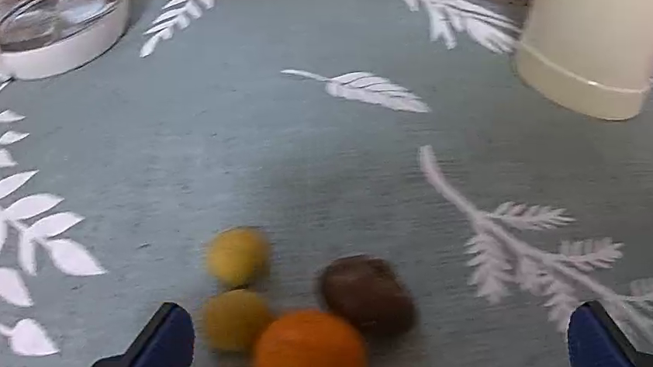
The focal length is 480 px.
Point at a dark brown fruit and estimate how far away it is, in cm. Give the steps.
Location: (362, 289)
Endpoints: (328, 265), (413, 324)
Apparent size = √((413 - 328)² + (324 - 265)²) = 103 px
Real size ≈ 4.2 cm
Depth = focal length · real size / apparent size = 480 · 4.2 / 103 = 19.6 cm
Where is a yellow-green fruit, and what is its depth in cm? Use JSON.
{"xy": [233, 320], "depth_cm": 17.3}
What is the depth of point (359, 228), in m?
0.240
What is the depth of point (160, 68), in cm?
34.5
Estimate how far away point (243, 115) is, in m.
0.304
